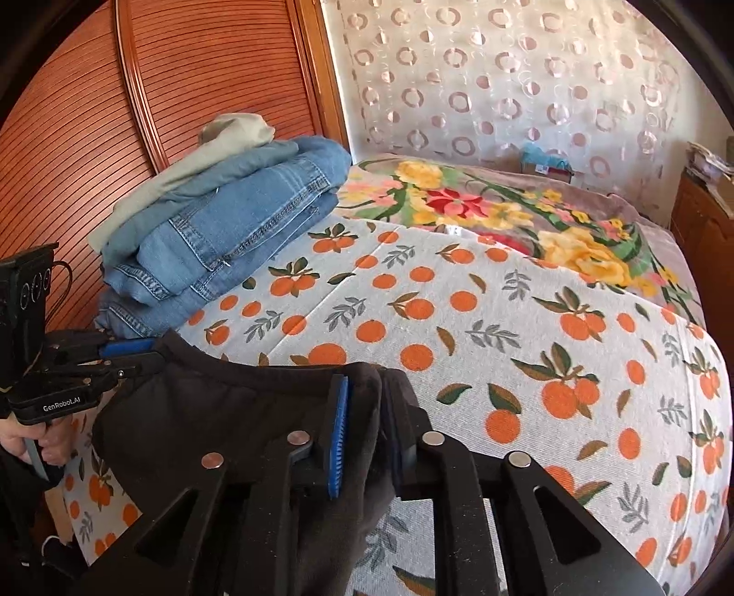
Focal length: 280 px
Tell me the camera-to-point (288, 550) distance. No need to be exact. 4cm.
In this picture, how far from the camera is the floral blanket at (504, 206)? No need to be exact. 81cm.
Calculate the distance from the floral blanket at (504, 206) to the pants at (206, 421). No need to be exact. 97cm.
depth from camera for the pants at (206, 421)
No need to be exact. 16cm.
